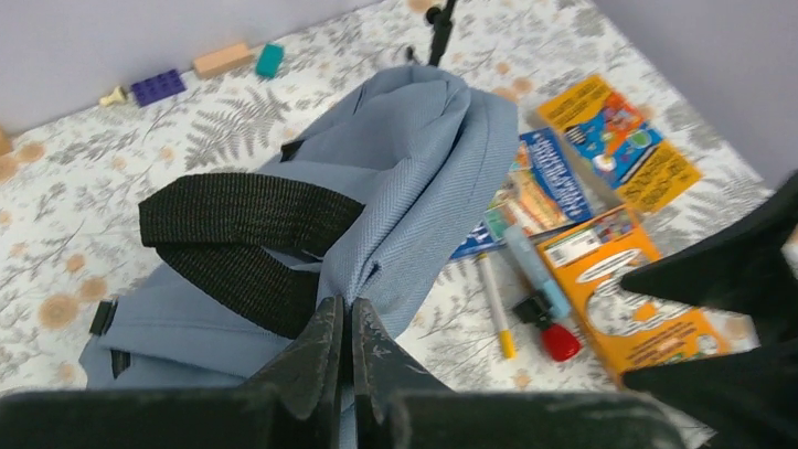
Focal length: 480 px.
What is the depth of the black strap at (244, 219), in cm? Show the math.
True size ≈ 4.4 cm
Edge pixels: (208, 295), (266, 176)
Size in pixels = √((266 − 208)² + (295 − 176)²) = 132 px
Depth = focal length × true size / size in pixels = 480 × 4.4 / 132 = 16.0 cm
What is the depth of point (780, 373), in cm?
20.9
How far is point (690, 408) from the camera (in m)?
0.245
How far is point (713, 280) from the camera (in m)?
0.300
